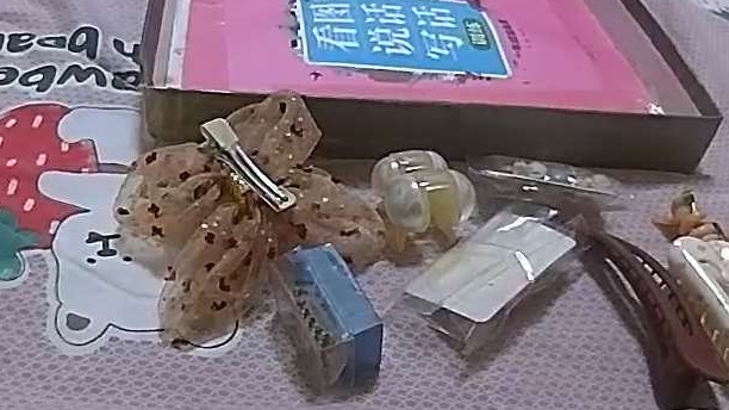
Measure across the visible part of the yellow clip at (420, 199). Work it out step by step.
Real size ≈ 3.6 cm
Edge pixels: (386, 214), (467, 180)
Apparent size = √((467 − 386)² + (214 − 180)²) = 88 px
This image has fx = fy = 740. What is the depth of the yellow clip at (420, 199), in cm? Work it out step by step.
Distance = focal length × real size / apparent size = 740 × 3.6 / 88 = 30.3 cm
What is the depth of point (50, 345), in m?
0.259
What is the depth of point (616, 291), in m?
0.297
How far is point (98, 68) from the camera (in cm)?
38.0
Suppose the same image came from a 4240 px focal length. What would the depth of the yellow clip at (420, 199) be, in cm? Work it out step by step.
Distance = focal length × real size / apparent size = 4240 × 3.6 / 88 = 173.5 cm
